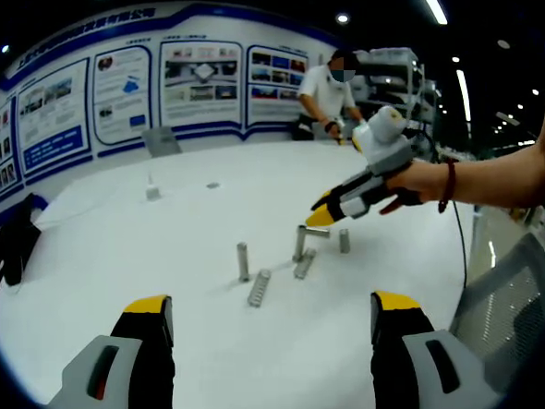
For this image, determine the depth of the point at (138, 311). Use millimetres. 73 millimetres
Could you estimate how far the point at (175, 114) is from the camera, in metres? 1.762 metres
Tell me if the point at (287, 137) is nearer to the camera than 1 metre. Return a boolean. false
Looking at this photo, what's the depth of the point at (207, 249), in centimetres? 29.5 centimetres
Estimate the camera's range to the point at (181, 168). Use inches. 27.5 inches
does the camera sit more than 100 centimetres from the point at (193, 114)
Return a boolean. true
